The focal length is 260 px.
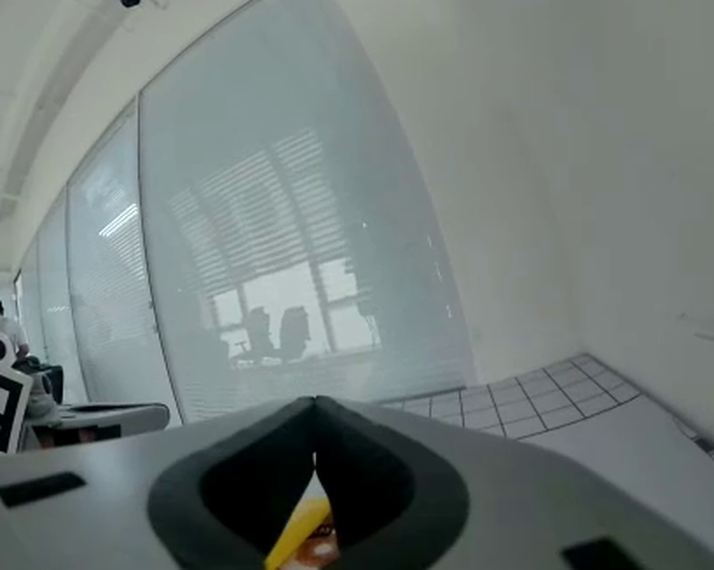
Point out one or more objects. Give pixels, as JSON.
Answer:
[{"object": "corn", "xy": [290, 532]}]

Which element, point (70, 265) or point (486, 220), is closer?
point (486, 220)

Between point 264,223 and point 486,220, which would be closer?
point 486,220

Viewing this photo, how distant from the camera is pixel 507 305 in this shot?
594 millimetres

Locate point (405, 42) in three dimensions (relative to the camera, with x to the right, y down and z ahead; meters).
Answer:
(0.170, -0.699, 0.601)

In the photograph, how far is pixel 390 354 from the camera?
68.5 cm

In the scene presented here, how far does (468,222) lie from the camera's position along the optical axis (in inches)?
23.89

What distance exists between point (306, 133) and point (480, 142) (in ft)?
1.581

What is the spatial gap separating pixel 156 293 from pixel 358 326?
0.844m

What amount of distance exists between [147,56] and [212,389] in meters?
1.794

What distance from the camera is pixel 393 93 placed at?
0.626 metres

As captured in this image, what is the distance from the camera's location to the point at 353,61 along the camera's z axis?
648 millimetres

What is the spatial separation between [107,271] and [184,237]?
66.2 centimetres

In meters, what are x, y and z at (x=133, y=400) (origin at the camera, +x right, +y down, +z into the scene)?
(-1.094, 0.609, 0.988)

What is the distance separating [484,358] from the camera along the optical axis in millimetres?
611

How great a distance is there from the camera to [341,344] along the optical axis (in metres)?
0.716

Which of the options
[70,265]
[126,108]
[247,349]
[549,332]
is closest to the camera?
[549,332]

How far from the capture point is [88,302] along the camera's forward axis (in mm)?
1073
